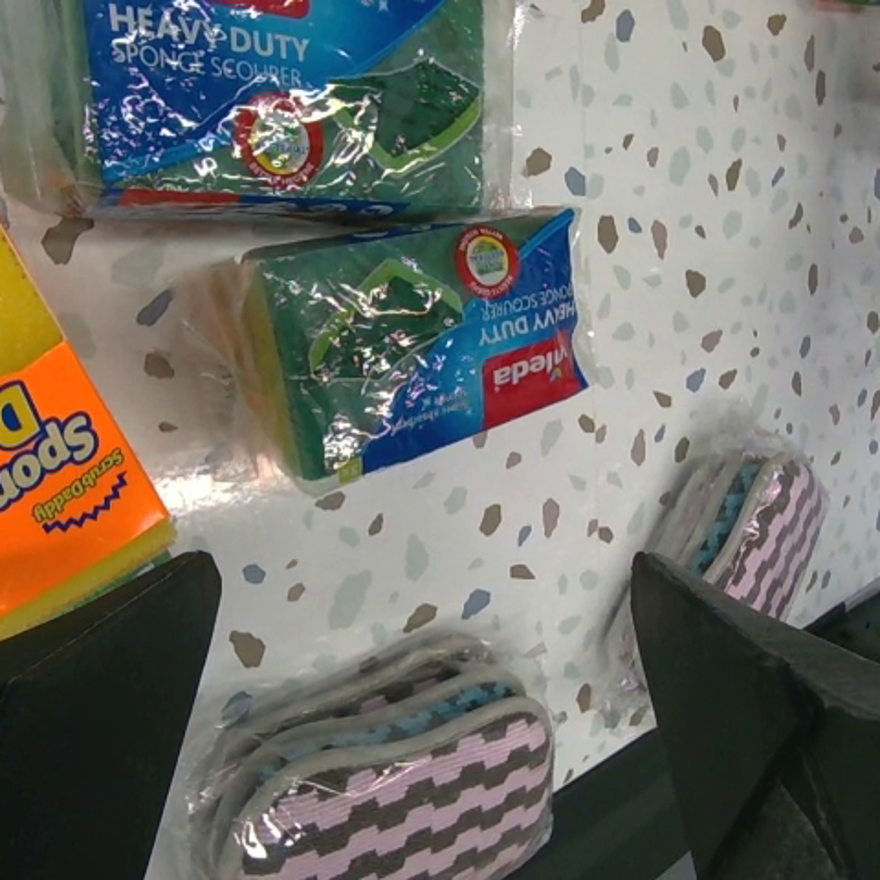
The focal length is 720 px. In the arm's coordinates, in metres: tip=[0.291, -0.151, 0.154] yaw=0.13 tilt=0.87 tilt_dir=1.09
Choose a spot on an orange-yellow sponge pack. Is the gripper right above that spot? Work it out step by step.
Orange-yellow sponge pack: pixel (11, 503)
Going straight down, the gripper lands at: (218, 457)
Error right in the image ≈ -0.069 m
Error up in the image ≈ 0.007 m, after correcting for the viewing angle (in raw pixels, the point is below the landing spot)
Image right, in the arm's axes = (cos(yaw), sin(yaw)) = (cos(0.13), sin(0.13)) = (0.992, 0.130)
Image up, in the arm's axes = (-sin(yaw), cos(yaw)) = (-0.130, 0.992)
Move = error right × image right + error up × image up = -0.069 × (0.992, 0.130) + 0.007 × (-0.130, 0.992) = (-0.069, -0.002) m
New position = tip + move = (0.291, -0.151) + (-0.069, -0.002) = (0.222, -0.153) m
Distance to move = √((-0.069)² + (-0.002)²) = 0.069 m
Lined up (within 0.02 m)? 0.069 ≥ 0.02, so no
